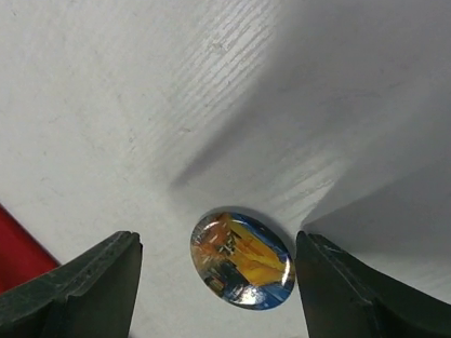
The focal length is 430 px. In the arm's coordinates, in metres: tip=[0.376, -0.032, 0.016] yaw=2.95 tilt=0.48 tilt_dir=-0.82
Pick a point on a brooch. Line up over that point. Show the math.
Brooch: pixel (242, 258)
Where the gripper would land: (222, 200)
Error right in the image ≈ 0.011 m
Error up in the image ≈ -0.019 m
Image right, in the arm's axes = (cos(yaw), sin(yaw)) = (cos(2.95), sin(2.95)) = (-0.982, 0.190)
Image up, in the arm's axes = (-sin(yaw), cos(yaw)) = (-0.190, -0.982)
Move = error right × image right + error up × image up = 0.011 × (-0.982, 0.190) + (-0.019) × (-0.190, -0.982) = (-0.007, 0.021) m
Target = tip + move = (0.376, -0.032) + (-0.007, 0.021) = (0.369, -0.011) m
Length of the move = √((-0.007)² + 0.021²) = 0.022 m
Already lined up (within 0.02 m)? 0.022 ≥ 0.02, so no
